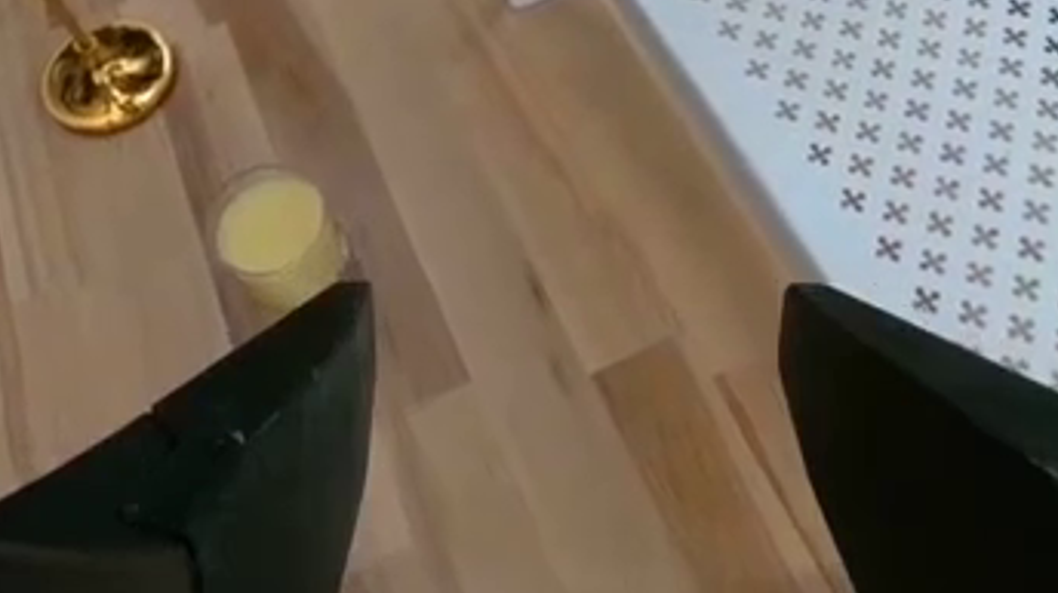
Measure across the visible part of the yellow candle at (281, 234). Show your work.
Actual size ≈ 4.6 cm
Edges: (238, 275), (322, 198)
Apparent size = √((322 - 238)² + (275 - 198)²) = 114 px
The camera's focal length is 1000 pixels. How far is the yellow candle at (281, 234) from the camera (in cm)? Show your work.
Distance = focal length · actual size / apparent size = 1000 · 4.6 / 114 = 40.4 cm
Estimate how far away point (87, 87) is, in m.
0.497
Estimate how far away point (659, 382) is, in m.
0.403
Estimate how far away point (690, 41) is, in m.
0.297
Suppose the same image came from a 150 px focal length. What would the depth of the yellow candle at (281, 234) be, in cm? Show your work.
Distance = focal length · actual size / apparent size = 150 · 4.6 / 114 = 6.1 cm
